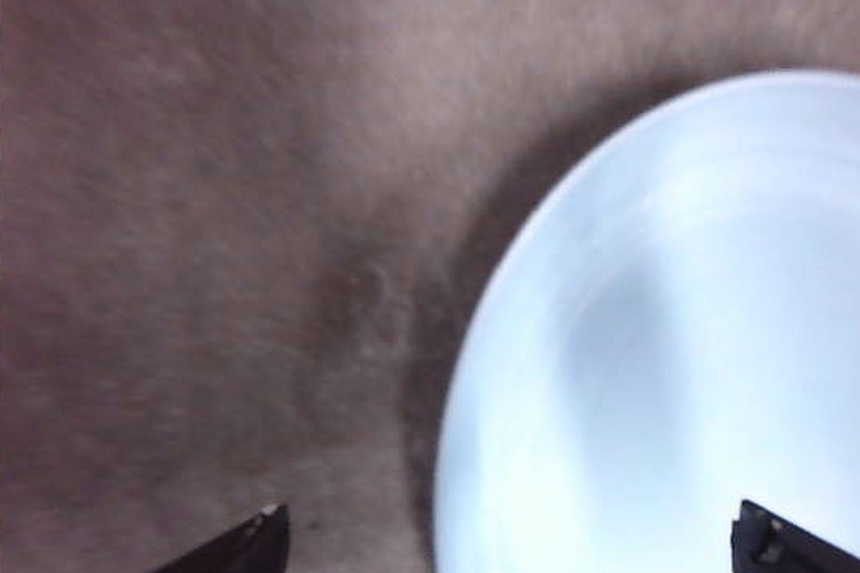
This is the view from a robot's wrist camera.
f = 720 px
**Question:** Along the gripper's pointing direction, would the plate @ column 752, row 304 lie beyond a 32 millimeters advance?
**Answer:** yes

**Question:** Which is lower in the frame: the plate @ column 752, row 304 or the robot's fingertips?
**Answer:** the robot's fingertips

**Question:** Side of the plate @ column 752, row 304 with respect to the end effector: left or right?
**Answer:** right

